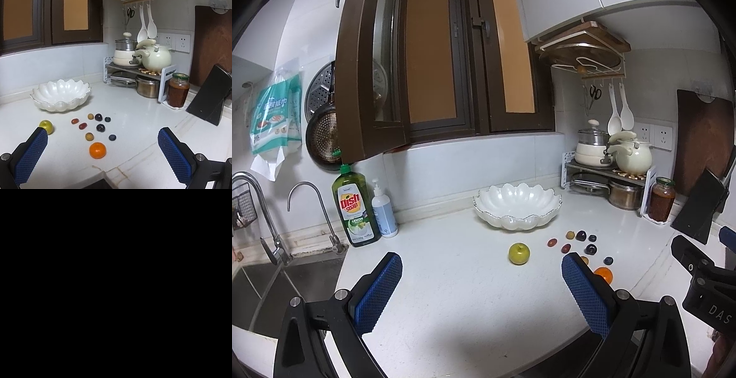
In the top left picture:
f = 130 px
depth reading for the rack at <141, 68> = 698 mm
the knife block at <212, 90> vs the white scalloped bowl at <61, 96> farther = The white scalloped bowl
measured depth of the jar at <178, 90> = 549 mm
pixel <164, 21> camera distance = 640 mm
